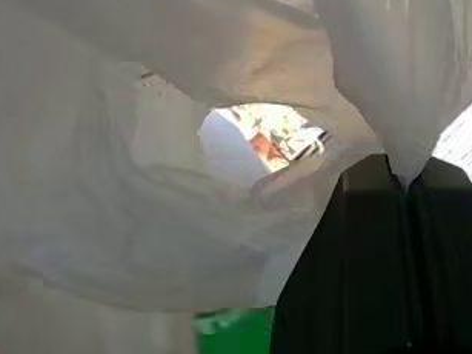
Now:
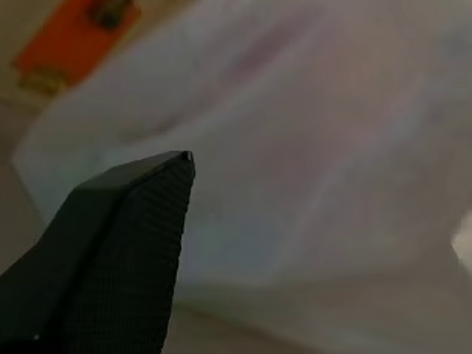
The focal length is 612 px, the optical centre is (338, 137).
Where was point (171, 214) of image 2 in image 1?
on the gripper
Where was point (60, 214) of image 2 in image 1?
on the gripper
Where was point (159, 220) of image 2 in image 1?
on the gripper
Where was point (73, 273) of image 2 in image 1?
on the gripper
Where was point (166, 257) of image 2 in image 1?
on the gripper
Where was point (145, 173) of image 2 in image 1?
on the gripper
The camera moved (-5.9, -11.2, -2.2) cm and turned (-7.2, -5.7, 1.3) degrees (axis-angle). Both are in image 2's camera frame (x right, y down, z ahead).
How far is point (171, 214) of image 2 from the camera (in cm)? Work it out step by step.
In image 1: it moves with the camera, so can't triangulate
Depth: about 9.1 cm
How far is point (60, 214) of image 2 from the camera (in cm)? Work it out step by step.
In image 1: it moves with the camera, so can't triangulate
Depth: about 7.4 cm
